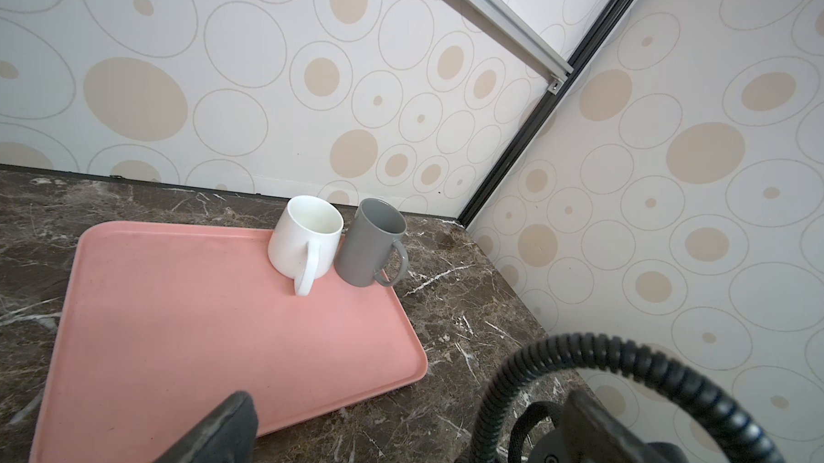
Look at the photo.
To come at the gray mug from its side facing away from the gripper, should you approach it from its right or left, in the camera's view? left
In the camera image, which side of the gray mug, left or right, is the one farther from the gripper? left
